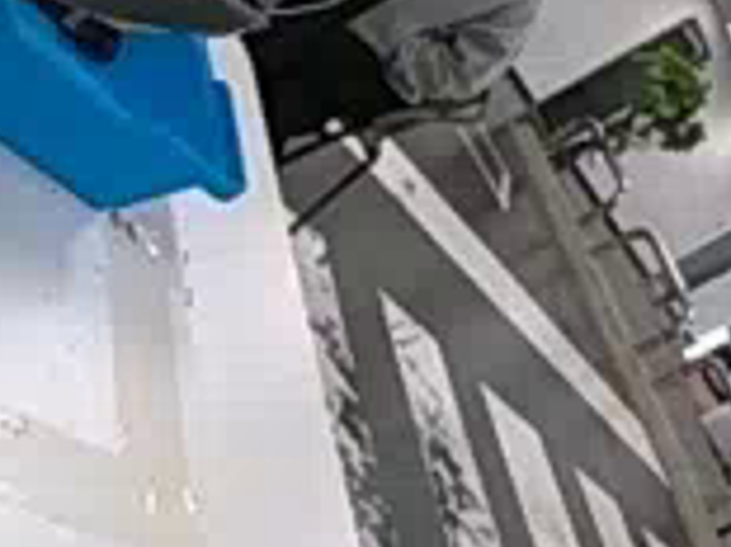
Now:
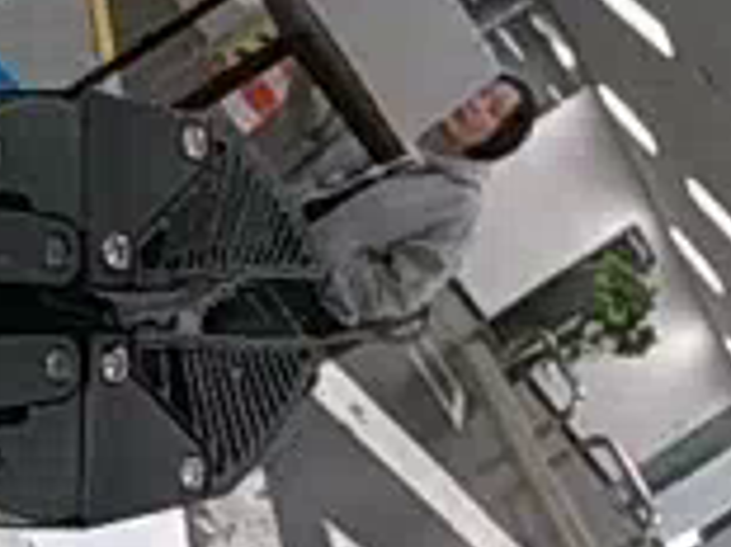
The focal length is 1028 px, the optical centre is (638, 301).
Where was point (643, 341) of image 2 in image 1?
[691, 137]
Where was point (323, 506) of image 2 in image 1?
[379, 279]
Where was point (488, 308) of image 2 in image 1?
[537, 92]
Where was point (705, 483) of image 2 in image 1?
out of view
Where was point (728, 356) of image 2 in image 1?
out of view
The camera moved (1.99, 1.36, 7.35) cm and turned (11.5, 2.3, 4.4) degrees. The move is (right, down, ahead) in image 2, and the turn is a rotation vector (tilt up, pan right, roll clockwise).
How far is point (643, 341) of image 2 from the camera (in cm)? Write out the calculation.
Match in image 1: (691, 137)
Lens distortion: small
With the camera's turn undone = (691, 137) rotated by (-11.5, -2.3, -4.4) degrees = (645, 343)
Disparity in x = 645 - 643 = 2 px, too small to triangulate
Depth ≈ 832.9 cm
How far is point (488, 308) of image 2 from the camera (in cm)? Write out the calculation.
Match in image 1: (537, 92)
Lens distortion: small
With the camera's turn undone = (537, 92) rotated by (-11.5, -2.3, -4.4) degrees = (490, 310)
Disparity in x = 490 - 488 = 2 px, too small to triangulate
Depth ≈ 827.4 cm
